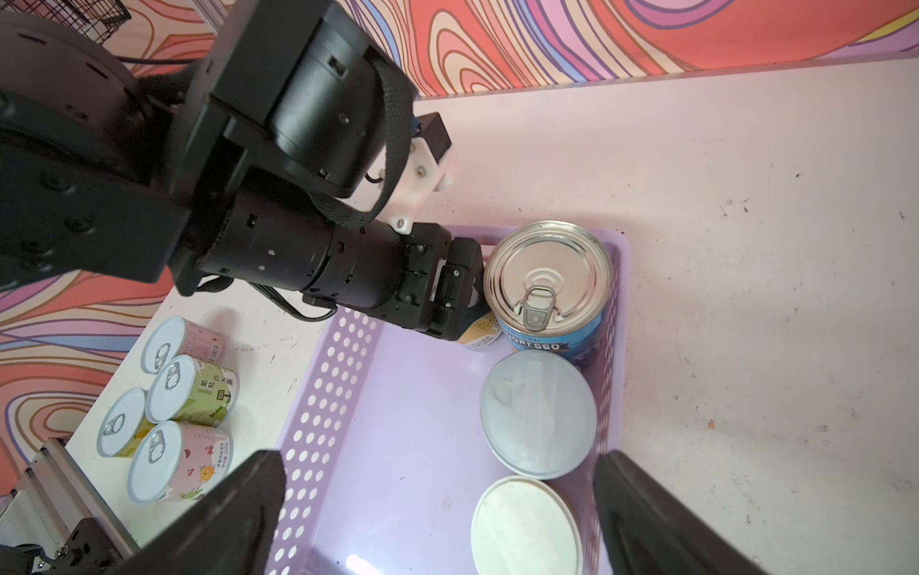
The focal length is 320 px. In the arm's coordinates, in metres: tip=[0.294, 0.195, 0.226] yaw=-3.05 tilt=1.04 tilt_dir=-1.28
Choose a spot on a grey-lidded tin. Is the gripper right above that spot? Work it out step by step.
Grey-lidded tin: at (550, 268)
Spot straight below the gripper: (515, 486)
Gap right in the image ≈ 0.044 m
Gap up in the image ≈ 0.126 m
Image right, in the arm's axes = (cos(yaw), sin(yaw)) = (cos(-3.05), sin(-3.05)) = (-0.996, -0.091)
Image up, in the arm's axes = (-sin(yaw), cos(yaw)) = (0.091, -0.996)
Move = gap right × image right + gap up × image up = 0.044 × (-0.996, -0.091) + 0.126 × (0.091, -0.996) = (-0.032, -0.130) m
Target = tip + move = (0.294, 0.195) + (-0.032, -0.130) = (0.262, 0.065) m
Length of the move = √((-0.032)² + (-0.130)²) = 0.134 m
Lined up (within 0.02 m)? 0.134 ≥ 0.02, so no
